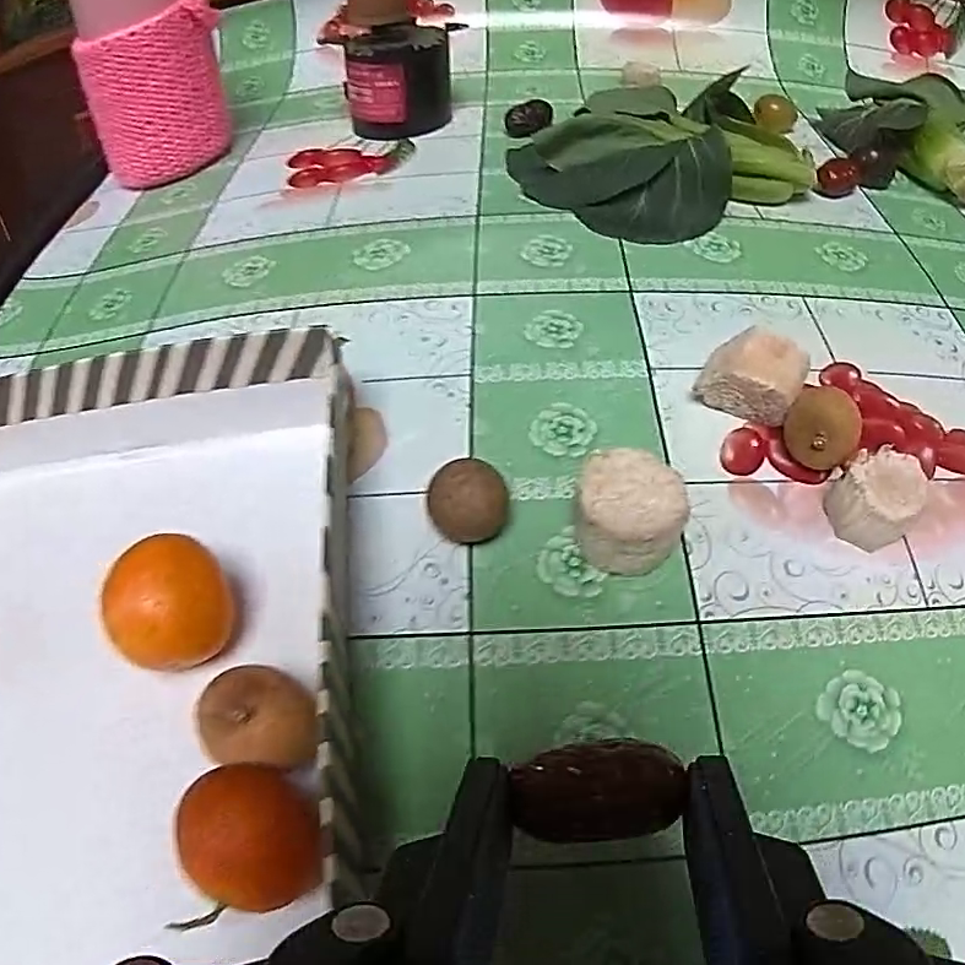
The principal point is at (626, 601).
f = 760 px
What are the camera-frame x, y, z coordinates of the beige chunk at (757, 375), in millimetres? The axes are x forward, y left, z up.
(213, -48, 61)
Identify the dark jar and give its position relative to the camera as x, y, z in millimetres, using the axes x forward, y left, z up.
(317, 102, 254)
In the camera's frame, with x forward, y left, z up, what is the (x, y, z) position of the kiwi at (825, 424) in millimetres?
(208, -67, 46)
